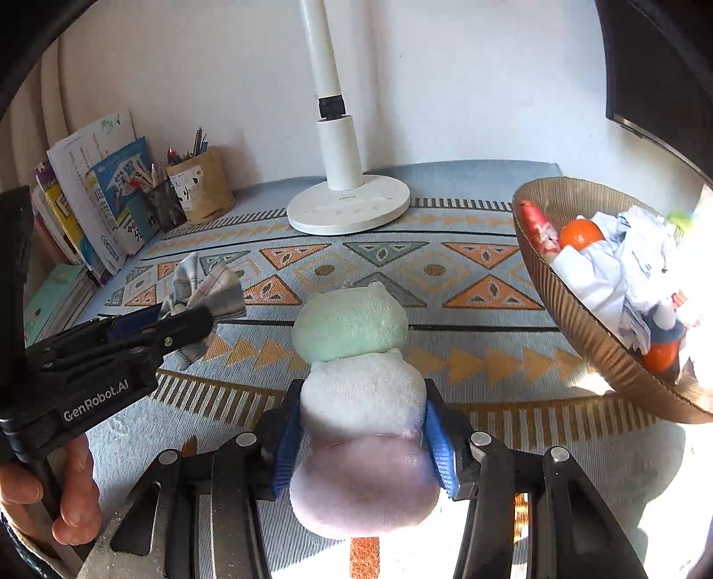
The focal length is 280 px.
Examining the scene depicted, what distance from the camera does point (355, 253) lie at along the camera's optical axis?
260mm

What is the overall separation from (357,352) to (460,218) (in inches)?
9.49

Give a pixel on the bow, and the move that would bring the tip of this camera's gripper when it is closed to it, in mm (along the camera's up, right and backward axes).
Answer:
(201,288), offset (54, -102, -24)

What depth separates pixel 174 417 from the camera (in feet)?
0.527

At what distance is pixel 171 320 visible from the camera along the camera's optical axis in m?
0.124

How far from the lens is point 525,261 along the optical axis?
0.151 m

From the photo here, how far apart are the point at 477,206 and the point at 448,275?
147mm

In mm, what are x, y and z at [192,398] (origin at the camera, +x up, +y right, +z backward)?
(-62, -124, -171)

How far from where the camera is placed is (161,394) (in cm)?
17.5

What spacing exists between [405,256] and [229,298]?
0.523 ft

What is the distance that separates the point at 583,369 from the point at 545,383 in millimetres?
37

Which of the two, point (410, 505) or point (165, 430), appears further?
point (165, 430)

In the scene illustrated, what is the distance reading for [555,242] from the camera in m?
0.156

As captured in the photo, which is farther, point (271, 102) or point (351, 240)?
point (271, 102)

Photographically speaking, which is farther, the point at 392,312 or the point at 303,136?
the point at 303,136

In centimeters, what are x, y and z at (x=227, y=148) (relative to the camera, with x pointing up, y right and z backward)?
(29.1, -23.1, -37.1)

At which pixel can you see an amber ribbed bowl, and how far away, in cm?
(592, 338), 9.3 cm

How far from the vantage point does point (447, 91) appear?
0.874 feet

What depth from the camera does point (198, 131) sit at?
11.64 inches
